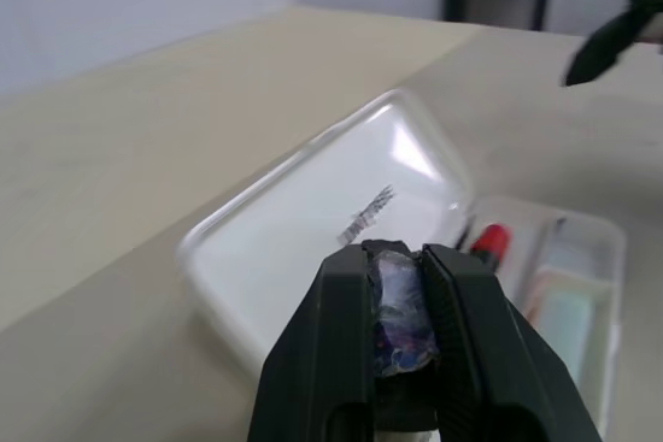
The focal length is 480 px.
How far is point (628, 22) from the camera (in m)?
0.284
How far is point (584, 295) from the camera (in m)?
0.235
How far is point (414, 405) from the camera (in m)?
0.076
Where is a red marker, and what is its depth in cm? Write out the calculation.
Position in the image: (491, 246)
Opposite edges: (481, 235), (505, 253)
Apparent size = √((505 - 481)² + (253 - 235)²) = 30 px
True size ≈ 1.6 cm
Depth = focal length · true size / apparent size = 480 · 1.6 / 30 = 25.6 cm
